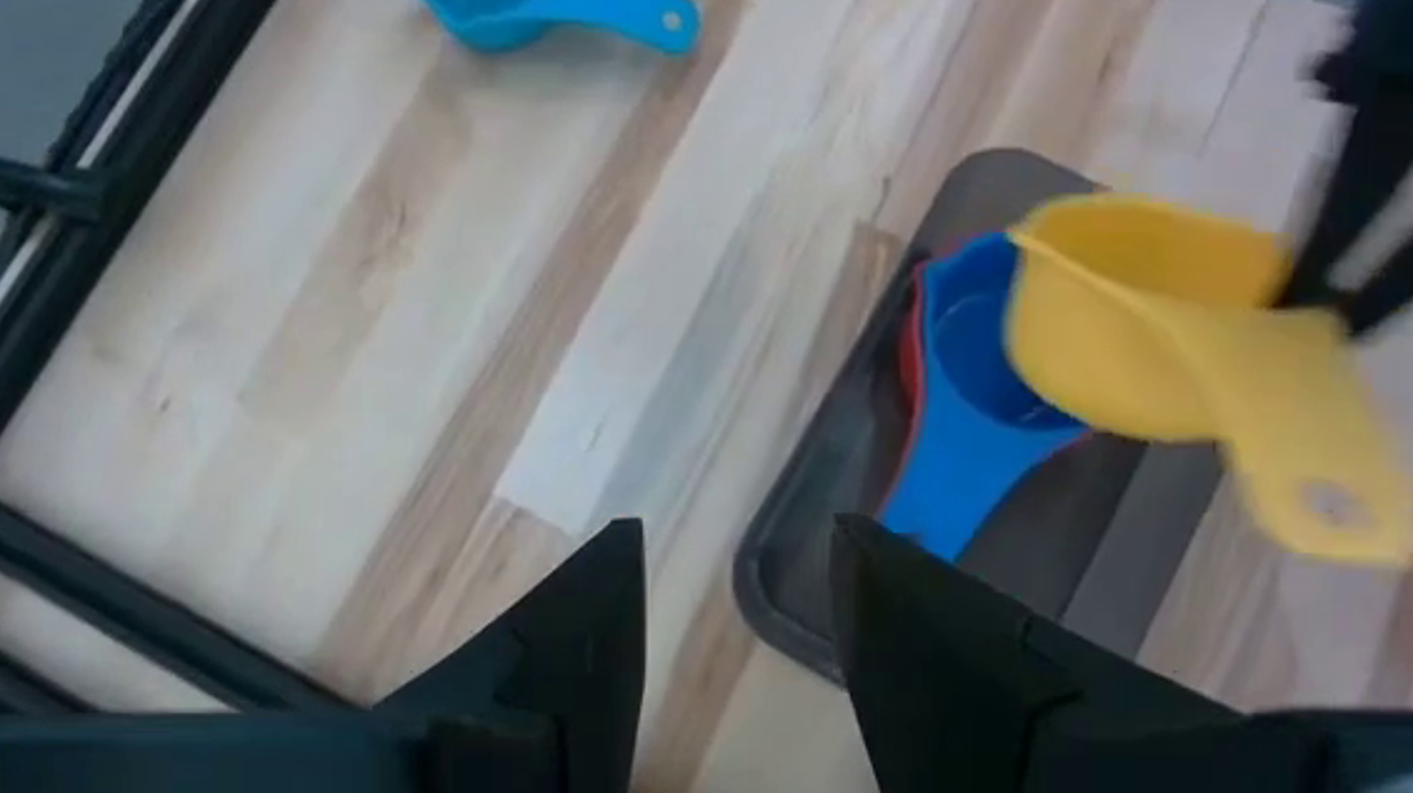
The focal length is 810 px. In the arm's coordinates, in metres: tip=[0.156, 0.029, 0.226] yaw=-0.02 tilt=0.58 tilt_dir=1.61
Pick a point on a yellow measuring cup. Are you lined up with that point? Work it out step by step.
Yellow measuring cup: at (1149, 343)
Going straight down, the gripper lands at: (710, 584)
Offset right in the image: about 0.104 m
Offset up in the image: about 0.053 m
Image right, in the arm's axes = (cos(yaw), sin(yaw)) = (cos(-0.02), sin(-0.02)) = (1.000, -0.020)
Image up, in the arm's axes = (-sin(yaw), cos(yaw)) = (0.020, 1.000)
Move = offset right * image right + offset up * image up = 0.104 * (1.000, -0.020) + 0.053 * (0.020, 1.000) = (0.105, 0.051) m
Goal = tip + move = (0.156, 0.029) + (0.105, 0.051) = (0.261, 0.080) m
Length of the move = sqrt(0.105^2 + 0.051^2) = 0.117 m
Lined up (within 0.02 m)? 0.117 >= 0.02, so no
